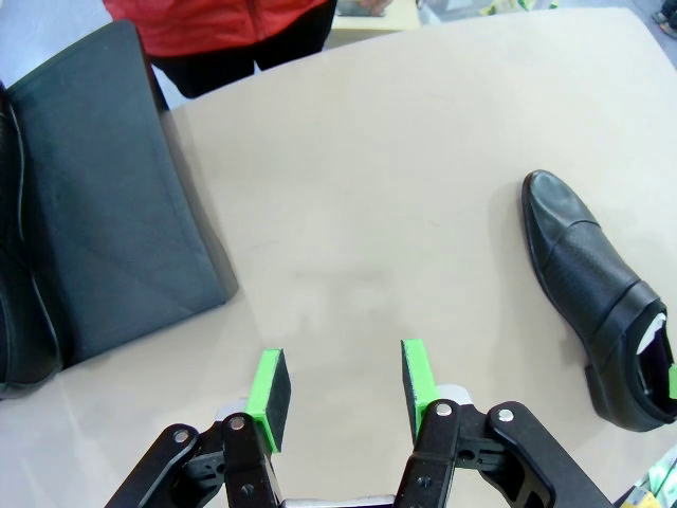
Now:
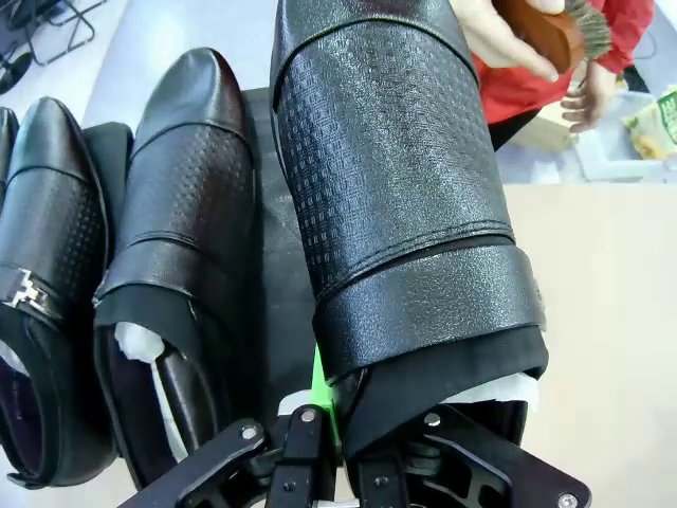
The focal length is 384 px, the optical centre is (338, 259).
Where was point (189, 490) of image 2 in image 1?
on the gripper
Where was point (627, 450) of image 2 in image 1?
[472, 285]
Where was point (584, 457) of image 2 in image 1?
[414, 302]
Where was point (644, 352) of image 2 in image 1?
[454, 180]
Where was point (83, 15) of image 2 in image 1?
out of view
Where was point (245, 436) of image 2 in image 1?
on the gripper
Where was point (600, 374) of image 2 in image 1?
[399, 212]
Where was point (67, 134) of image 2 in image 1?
out of view
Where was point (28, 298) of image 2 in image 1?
out of view
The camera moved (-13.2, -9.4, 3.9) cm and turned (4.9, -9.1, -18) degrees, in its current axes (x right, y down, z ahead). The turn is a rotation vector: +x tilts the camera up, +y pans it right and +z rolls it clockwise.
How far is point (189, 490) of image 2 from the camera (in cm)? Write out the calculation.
Match in image 1: it moves with the camera, so can't triangulate
Depth by eye ≈ 7.5 cm
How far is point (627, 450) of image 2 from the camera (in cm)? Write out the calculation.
Match in image 1: (472, 285)
Lens distortion: too large to triangulate
Depth by eye ≈ 26.7 cm
